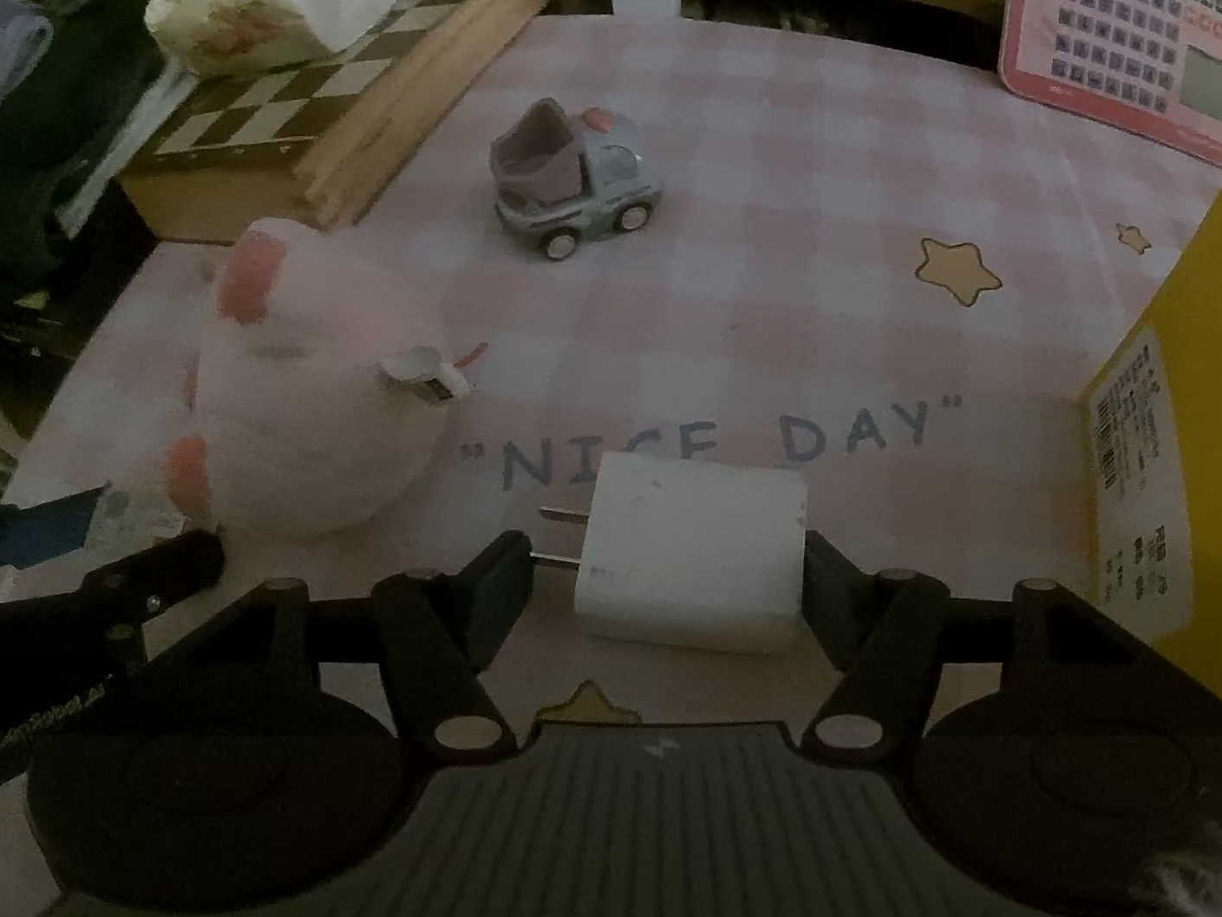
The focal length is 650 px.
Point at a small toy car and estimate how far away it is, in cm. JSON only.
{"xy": [575, 179], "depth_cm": 21.5}
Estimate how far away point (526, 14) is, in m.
0.351
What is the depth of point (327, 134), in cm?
22.0
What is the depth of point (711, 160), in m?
0.264
